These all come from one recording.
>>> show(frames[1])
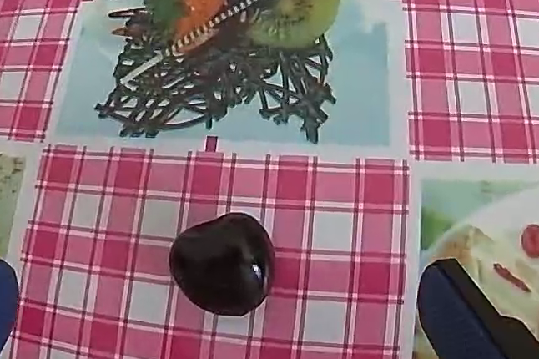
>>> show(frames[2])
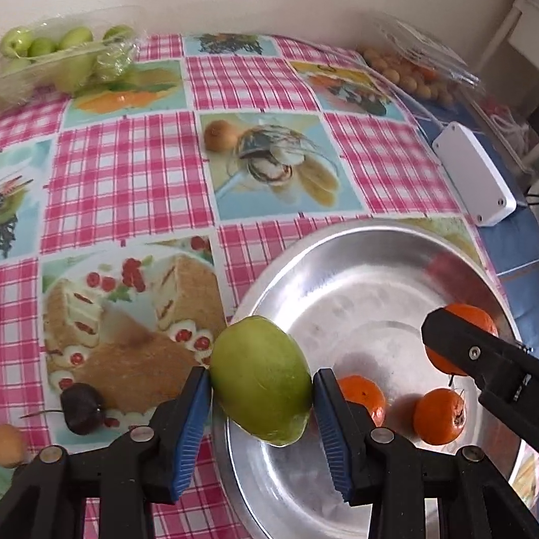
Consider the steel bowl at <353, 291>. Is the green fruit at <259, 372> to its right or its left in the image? left
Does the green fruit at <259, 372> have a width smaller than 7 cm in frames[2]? yes
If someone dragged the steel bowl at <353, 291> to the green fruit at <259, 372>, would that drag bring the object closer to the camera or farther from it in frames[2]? closer
